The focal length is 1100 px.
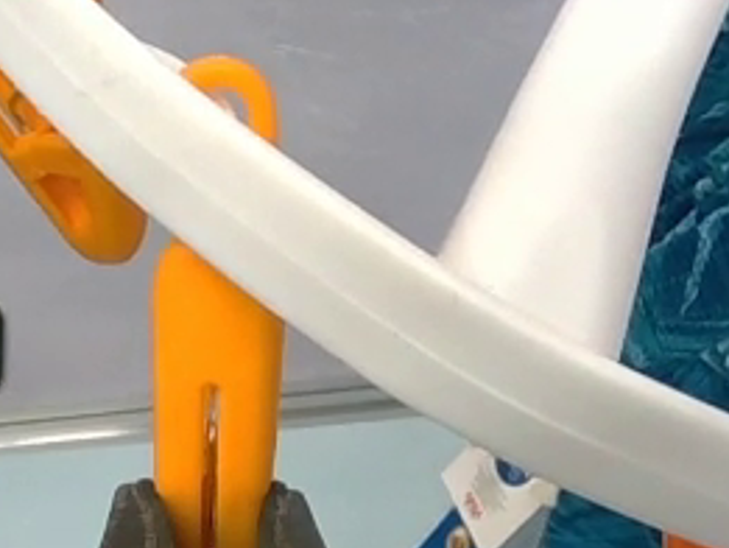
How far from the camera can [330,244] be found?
0.407ft

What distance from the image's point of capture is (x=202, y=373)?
0.444 feet

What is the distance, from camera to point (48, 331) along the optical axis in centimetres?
60.3

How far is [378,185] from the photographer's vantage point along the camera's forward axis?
1.964 ft

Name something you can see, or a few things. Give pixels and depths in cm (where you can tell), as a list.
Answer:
- ring (439,311)
- orange clip (216,445): 13.6 cm
